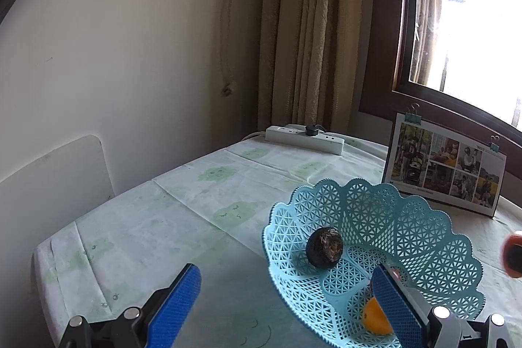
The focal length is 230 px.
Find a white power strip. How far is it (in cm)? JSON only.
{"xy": [291, 136], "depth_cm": 51.1}
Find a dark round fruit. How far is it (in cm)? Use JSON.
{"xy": [324, 249], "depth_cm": 20.4}
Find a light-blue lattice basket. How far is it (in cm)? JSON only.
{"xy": [381, 226], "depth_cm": 26.0}
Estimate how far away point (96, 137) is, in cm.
41.6
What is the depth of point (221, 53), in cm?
62.7
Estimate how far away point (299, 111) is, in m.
0.774
